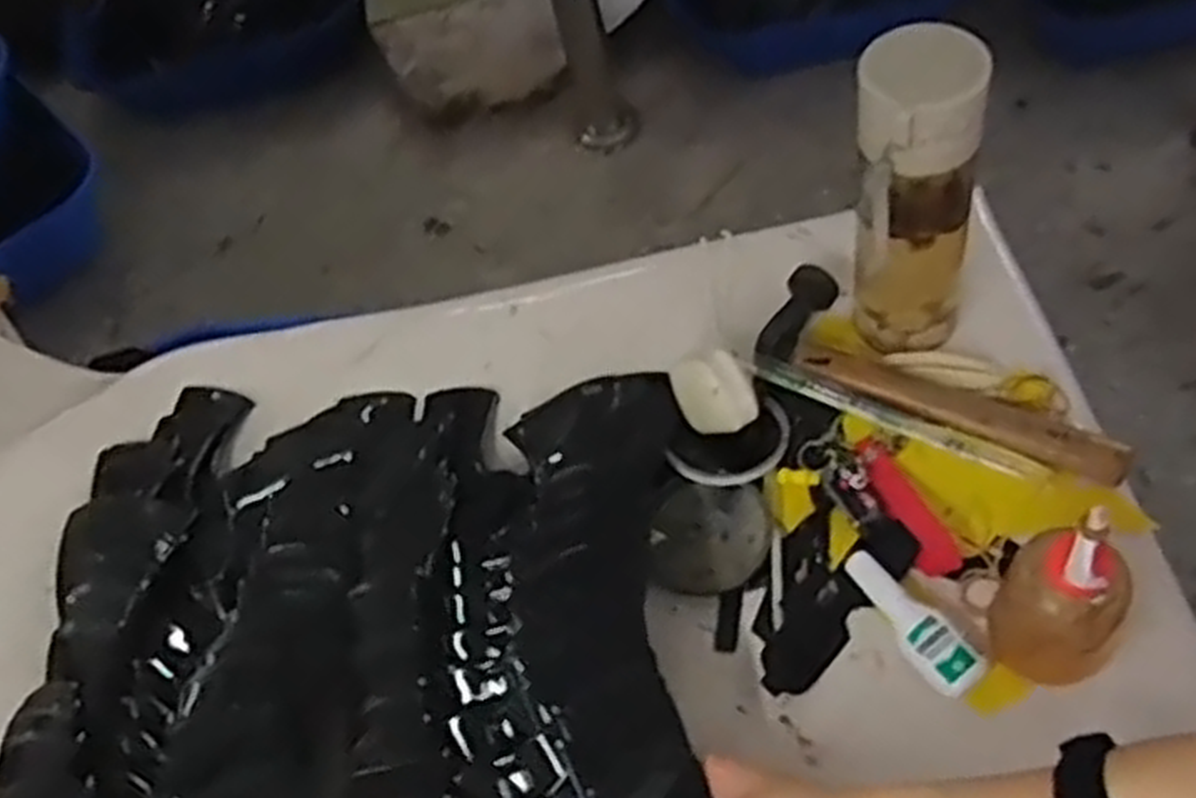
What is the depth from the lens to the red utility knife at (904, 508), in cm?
64.4
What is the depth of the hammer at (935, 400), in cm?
68.6
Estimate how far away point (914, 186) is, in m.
0.601
